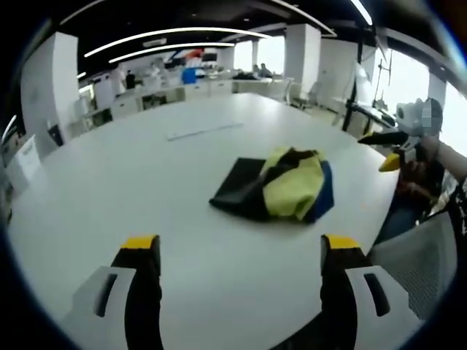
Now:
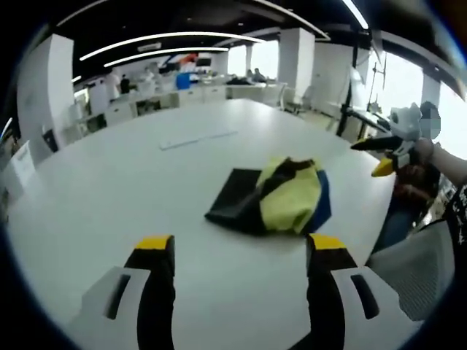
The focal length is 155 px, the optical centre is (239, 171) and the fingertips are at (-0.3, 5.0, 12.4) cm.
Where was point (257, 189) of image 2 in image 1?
[260, 177]
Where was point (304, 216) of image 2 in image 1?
[306, 203]
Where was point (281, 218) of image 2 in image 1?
[283, 204]
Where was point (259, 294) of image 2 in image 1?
[261, 279]
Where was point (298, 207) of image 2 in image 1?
[300, 193]
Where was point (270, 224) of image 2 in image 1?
[272, 210]
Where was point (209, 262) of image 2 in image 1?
[212, 247]
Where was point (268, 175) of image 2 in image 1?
[272, 164]
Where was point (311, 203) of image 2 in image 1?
[314, 190]
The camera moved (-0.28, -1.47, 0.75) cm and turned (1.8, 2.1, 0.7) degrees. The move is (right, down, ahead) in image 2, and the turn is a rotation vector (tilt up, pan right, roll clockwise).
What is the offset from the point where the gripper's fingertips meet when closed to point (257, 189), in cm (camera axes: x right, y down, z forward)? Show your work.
Match in image 1: (260, 177)
Lens distortion: small
With the camera's turn undone = (260, 177) rotated by (-1.8, -2.1, -0.7) degrees = (254, 182)
Shift in y = 182 - 189 = -7 px, too small to triangulate
Depth ≈ 28.0 cm
Right of the camera = (x - centre x) × depth / focal length = (257 - 239) × 28.0 / 155 = 3.3 cm
Down from the camera = (y - centre y) × depth / focal length = (189 - 171) × 28.0 / 155 = 3.3 cm
Offset = (right, down, depth) - fingertips = (3.3, 3.3, 28.0) - (-0.3, 5.0, 12.4) = (3.6, -1.7, 15.6) cm
Between the fingers? no
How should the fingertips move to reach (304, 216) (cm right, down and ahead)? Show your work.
Match in image 1: (306, 203)
Lens distortion: small
With the camera's turn undone = (306, 203) rotated by (-1.8, -2.1, -0.7) degrees = (300, 207)
Shift in y = 207 - 216 = -9 px, too small to triangulate
Depth ≈ 21.6 cm
Right of the camera ≈ 10.0 cm
Down from the camera ≈ 7.0 cm
Offset = (right, down, depth) - fingertips = (10.0, 7.0, 21.6) - (-0.3, 5.0, 12.4) = (10.3, 2.0, 9.2) cm
Between the fingers? no
